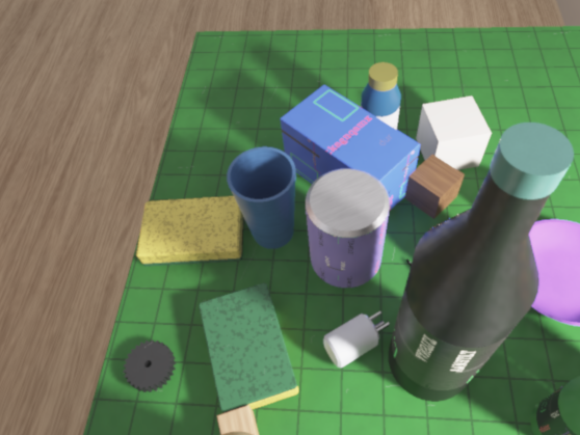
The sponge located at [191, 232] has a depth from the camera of 0.531 m.
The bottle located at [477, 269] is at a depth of 0.266 m.
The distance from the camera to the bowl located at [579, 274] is 0.492 m.
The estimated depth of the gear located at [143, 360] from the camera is 0.473 m.
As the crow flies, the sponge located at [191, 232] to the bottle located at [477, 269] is 0.336 m.
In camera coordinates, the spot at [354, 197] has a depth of 0.435 m.
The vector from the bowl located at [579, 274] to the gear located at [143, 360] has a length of 0.434 m.
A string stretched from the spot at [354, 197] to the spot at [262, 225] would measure 0.104 m.
